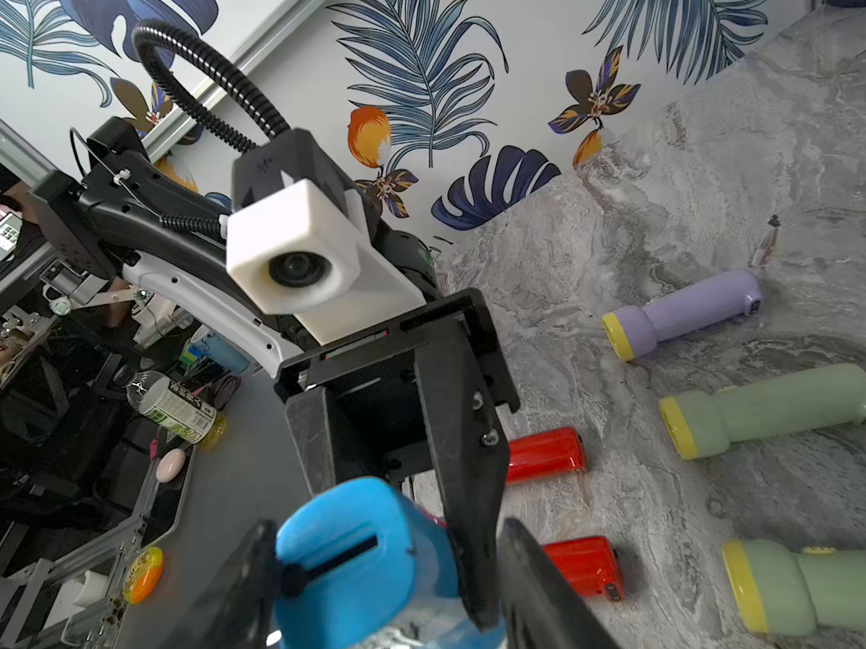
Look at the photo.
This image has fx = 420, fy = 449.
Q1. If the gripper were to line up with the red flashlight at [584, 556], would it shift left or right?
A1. Right

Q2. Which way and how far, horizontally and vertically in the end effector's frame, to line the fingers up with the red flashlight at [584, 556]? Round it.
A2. Right by 0.14m, down by 0.20m

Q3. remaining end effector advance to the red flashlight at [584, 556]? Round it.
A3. About 0.14m

